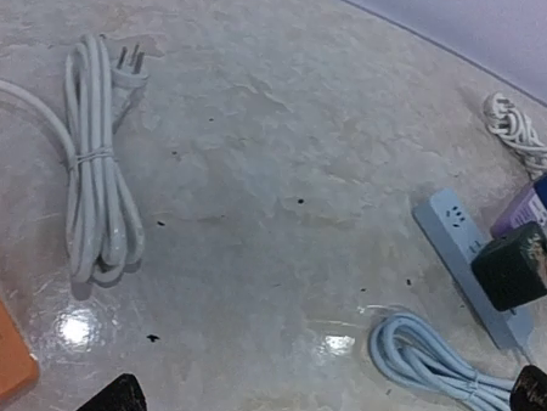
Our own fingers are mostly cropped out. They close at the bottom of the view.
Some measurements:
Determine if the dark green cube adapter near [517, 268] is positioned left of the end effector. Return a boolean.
false

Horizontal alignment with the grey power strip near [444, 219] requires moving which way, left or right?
right

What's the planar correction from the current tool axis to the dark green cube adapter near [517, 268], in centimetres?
16.6 centimetres to the right / 12.2 centimetres down

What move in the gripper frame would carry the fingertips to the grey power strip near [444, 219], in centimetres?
11.3 centimetres to the right / 11.0 centimetres down / 27.1 centimetres forward

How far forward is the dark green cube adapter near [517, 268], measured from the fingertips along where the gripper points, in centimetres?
20.8 centimetres

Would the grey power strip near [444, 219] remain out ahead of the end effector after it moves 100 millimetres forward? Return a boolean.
true

